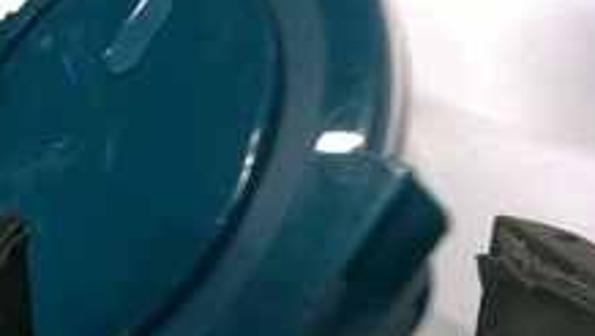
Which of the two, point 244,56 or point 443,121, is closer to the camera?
point 244,56

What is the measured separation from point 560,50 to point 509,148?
0.096 feet

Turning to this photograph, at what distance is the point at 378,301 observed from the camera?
92 millimetres

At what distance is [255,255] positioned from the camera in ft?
0.319

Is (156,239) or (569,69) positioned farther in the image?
(569,69)

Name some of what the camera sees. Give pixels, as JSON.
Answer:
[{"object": "lid", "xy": [146, 146]}]

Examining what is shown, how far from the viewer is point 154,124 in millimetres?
123

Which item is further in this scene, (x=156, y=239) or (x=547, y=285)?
(x=156, y=239)

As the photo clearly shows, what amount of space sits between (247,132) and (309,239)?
1.06 inches

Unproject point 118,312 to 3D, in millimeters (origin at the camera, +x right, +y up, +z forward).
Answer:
(-33, -27, 104)

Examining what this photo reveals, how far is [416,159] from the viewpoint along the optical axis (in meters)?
0.171

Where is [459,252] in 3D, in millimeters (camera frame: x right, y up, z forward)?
(39, -21, 154)

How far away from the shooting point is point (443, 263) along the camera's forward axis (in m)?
0.154

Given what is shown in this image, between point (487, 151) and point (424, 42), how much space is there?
0.142ft

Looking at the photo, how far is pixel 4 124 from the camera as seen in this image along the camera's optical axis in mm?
153

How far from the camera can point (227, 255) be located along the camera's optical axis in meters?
0.101

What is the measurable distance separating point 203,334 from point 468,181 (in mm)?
92

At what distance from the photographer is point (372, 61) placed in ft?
0.344
